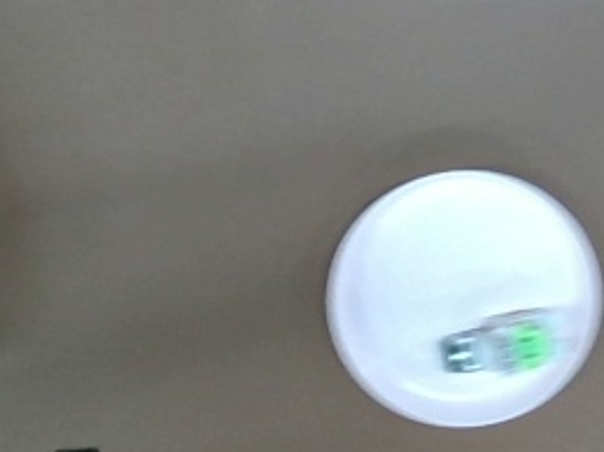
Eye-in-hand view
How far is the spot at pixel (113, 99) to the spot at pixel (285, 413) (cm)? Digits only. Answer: 25.7
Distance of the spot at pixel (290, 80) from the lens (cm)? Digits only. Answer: 62.4
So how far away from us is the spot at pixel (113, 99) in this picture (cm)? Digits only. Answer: 64.4
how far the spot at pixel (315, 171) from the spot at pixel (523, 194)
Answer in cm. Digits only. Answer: 14.5
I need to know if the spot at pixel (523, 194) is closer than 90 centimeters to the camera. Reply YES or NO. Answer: YES
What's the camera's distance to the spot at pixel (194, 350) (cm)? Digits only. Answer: 68.0
